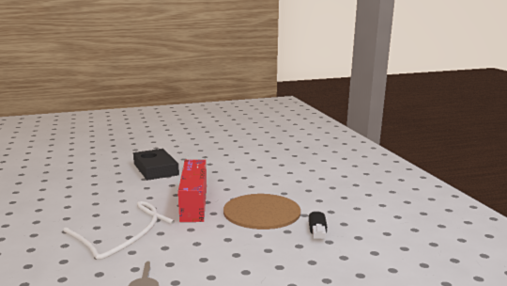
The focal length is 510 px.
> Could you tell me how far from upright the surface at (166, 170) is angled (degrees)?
1°
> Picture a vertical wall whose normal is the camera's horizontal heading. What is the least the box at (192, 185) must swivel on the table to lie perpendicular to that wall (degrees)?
3°
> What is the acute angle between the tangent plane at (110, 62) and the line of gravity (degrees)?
0°
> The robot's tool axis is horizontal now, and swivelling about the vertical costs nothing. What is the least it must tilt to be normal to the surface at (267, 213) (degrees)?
90°
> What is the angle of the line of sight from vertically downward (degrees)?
73°
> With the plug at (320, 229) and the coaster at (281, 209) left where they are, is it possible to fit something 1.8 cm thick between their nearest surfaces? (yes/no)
no
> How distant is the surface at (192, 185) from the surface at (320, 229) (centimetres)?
14.2 cm
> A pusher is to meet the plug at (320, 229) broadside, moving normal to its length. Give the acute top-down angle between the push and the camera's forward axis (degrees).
88°
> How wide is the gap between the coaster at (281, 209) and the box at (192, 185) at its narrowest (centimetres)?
2.1 cm
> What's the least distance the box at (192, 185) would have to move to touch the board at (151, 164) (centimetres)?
4.5 cm
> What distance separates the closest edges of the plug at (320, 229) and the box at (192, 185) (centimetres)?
11.1 cm
